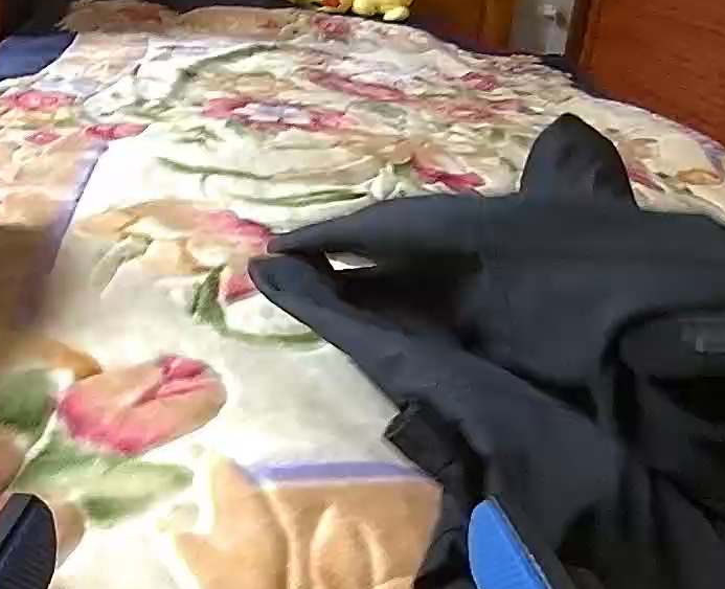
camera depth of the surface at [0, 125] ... 63.2 centimetres
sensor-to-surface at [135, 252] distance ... 41.7 centimetres
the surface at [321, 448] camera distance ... 27.0 centimetres
